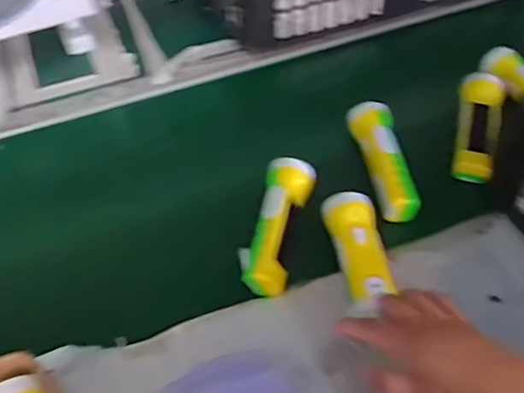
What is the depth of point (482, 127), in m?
0.700
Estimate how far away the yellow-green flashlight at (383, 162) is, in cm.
68.3
